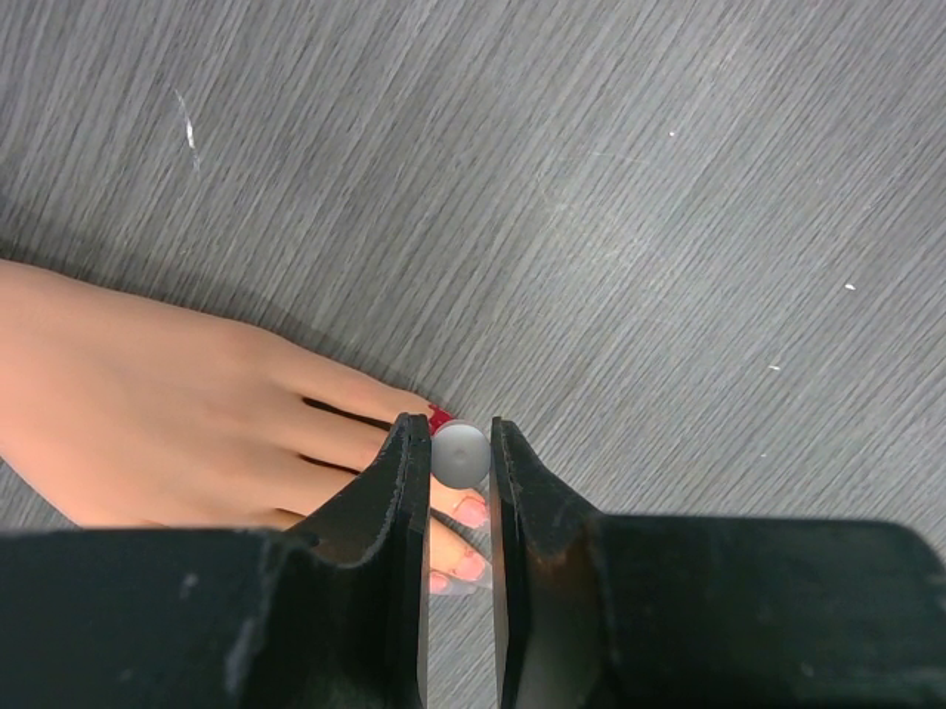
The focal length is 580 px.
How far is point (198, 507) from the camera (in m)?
0.172
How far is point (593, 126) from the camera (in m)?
0.173
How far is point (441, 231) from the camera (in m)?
0.182
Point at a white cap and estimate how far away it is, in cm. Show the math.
Position in the image: (458, 443)
Edges: (461, 421), (461, 488)
Apparent size = 488 - 421 = 67 px
Real size: about 1.5 cm
Depth = focal length * real size / apparent size = 580 * 1.5 / 67 = 13.0 cm
